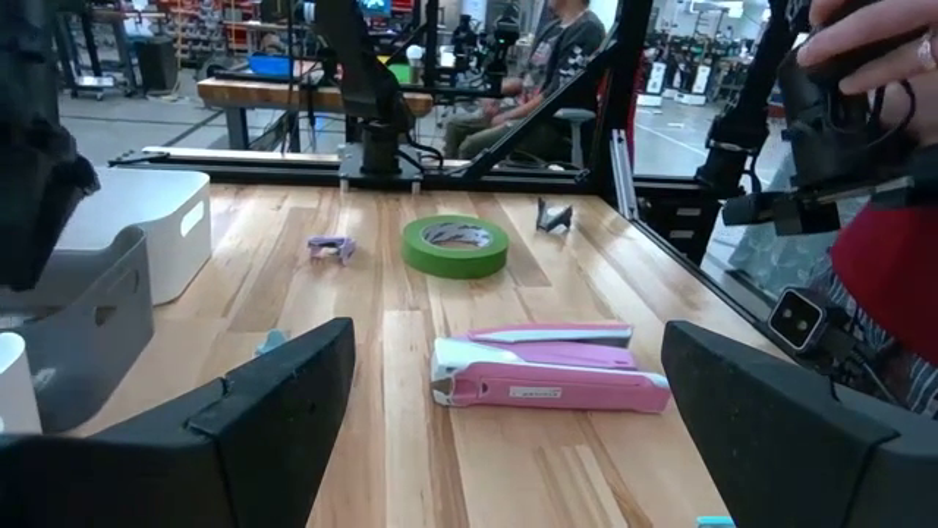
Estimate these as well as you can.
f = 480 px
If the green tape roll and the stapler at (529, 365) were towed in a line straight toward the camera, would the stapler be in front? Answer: yes
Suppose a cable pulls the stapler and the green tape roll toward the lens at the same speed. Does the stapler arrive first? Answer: yes
